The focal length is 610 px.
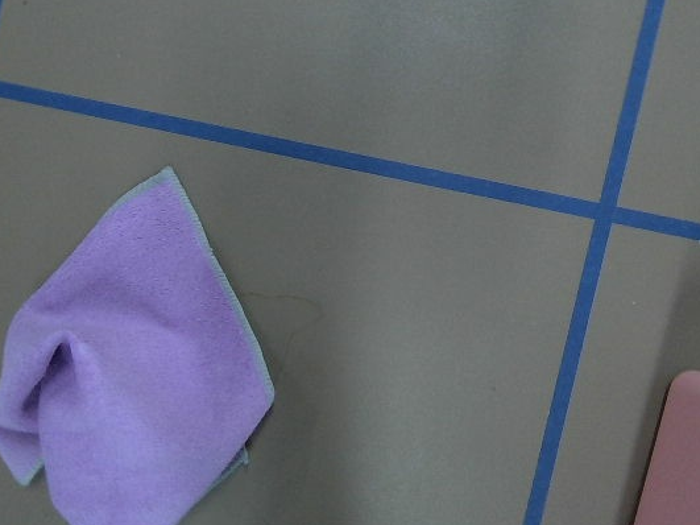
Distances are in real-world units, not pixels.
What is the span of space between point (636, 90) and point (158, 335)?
12.74 inches

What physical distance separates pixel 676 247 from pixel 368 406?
20.8cm

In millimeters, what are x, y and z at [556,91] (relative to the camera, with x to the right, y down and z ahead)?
(123, -102, 366)

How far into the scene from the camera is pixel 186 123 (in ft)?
1.232

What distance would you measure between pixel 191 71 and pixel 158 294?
141mm

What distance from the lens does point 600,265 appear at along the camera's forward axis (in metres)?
0.370

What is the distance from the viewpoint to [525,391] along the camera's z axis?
37.4cm

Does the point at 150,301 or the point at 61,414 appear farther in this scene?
the point at 150,301

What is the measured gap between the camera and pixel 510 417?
375 millimetres

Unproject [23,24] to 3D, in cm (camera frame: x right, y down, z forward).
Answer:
(-20.8, -15.2, 37.7)

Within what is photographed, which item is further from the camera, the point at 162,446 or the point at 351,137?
the point at 351,137

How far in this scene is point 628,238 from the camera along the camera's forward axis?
368 mm

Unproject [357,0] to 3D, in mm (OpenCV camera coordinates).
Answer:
(5, -159, 369)

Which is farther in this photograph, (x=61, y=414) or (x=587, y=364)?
(x=587, y=364)

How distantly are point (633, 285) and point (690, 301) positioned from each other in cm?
3.4

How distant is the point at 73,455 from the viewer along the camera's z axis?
346 millimetres

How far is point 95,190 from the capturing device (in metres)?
0.380

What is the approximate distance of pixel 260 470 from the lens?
384 millimetres

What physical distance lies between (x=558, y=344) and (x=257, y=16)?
0.272m

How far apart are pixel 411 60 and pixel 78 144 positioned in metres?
0.215

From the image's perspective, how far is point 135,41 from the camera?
375 millimetres
